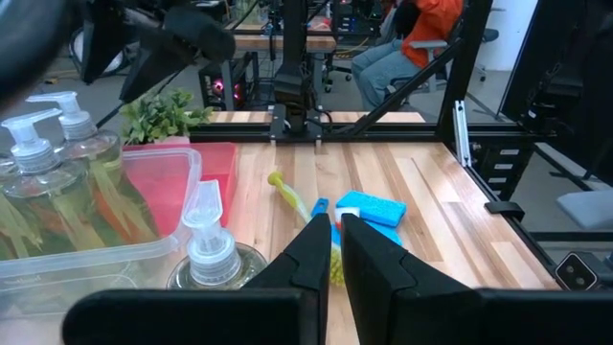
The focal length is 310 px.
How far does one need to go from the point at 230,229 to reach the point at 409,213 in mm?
289

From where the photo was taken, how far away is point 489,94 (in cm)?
304.6

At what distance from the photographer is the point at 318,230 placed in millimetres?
89

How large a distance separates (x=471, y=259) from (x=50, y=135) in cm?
51.3

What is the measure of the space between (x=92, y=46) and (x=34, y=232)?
0.177 meters

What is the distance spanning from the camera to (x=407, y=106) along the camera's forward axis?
2250mm

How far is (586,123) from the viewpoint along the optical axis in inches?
74.01

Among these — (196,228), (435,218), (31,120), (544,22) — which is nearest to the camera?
(196,228)

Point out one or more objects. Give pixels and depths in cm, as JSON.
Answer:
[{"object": "lone bottle", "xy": [212, 250], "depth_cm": 16.3}]

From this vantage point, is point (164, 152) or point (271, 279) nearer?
point (271, 279)

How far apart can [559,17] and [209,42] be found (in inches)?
104.57

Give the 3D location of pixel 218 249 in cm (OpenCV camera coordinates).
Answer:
(-4.8, 3.9, 16.4)

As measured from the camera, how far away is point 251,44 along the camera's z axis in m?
1.678

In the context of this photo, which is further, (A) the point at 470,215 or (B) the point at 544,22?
(B) the point at 544,22

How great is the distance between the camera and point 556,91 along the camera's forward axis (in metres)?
0.656

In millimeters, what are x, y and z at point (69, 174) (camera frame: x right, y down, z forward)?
(-206, 0, 264)

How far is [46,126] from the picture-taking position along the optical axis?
27.6 centimetres

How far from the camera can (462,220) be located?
49.5cm
